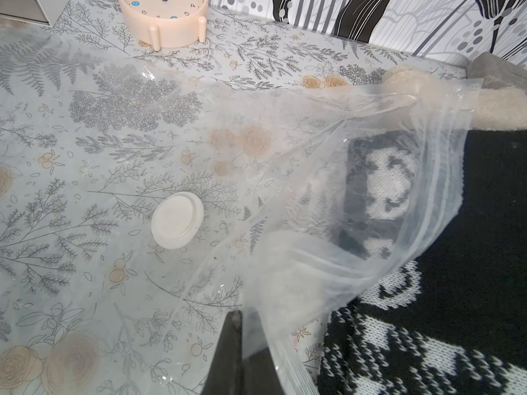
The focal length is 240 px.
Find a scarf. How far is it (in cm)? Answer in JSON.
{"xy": [501, 228], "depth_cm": 19.5}
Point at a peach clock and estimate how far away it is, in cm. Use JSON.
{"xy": [163, 4], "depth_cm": 34.3}
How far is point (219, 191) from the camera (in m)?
0.269
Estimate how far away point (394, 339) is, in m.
0.171
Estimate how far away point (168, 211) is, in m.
0.244
